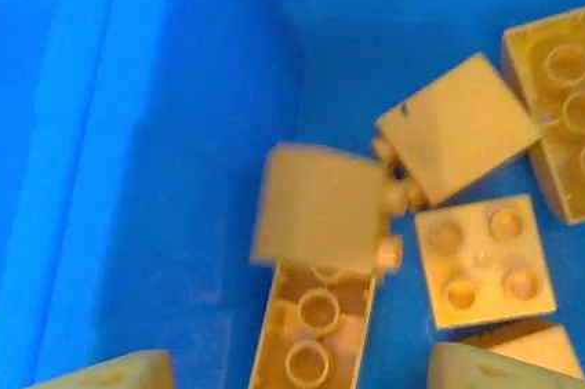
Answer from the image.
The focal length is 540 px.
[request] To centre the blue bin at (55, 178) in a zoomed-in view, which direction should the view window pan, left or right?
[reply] Left
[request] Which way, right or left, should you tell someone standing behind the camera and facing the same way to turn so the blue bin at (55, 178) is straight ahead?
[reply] Left
